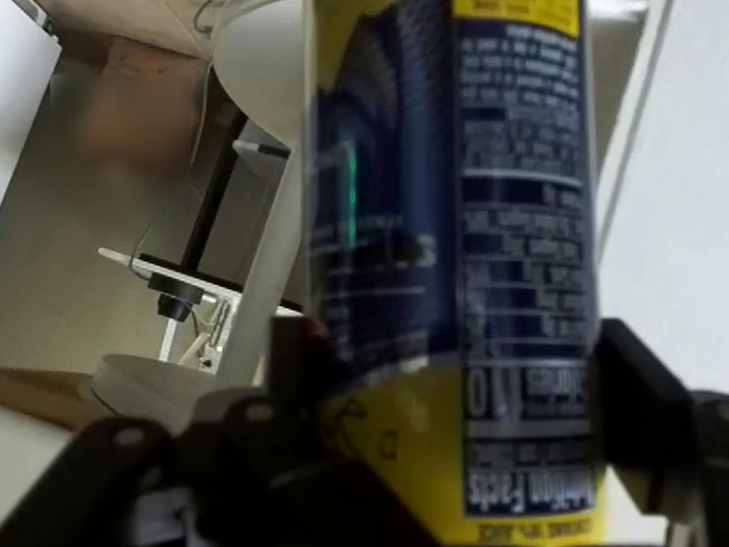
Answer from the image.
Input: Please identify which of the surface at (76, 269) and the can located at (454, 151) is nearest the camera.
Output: can located at (454, 151)
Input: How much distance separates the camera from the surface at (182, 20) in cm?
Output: 245.6
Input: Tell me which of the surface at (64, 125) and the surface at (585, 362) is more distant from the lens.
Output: surface at (64, 125)
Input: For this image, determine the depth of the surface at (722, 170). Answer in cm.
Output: 37.6
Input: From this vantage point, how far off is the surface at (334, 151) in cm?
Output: 14.8
